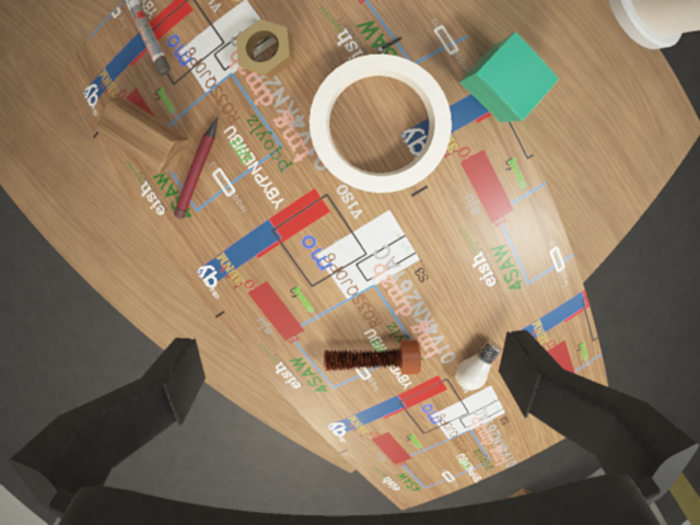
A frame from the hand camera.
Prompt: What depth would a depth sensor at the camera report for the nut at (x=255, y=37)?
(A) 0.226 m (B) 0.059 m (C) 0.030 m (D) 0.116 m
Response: A

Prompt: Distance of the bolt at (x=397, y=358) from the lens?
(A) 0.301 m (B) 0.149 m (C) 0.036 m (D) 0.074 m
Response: A

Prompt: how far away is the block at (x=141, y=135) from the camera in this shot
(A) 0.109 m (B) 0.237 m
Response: B

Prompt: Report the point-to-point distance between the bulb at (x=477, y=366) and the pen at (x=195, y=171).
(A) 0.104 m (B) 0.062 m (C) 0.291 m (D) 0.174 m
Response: C

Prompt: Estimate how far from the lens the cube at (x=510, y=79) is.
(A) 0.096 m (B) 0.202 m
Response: B

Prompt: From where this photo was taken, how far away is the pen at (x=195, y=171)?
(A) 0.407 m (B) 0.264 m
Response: B

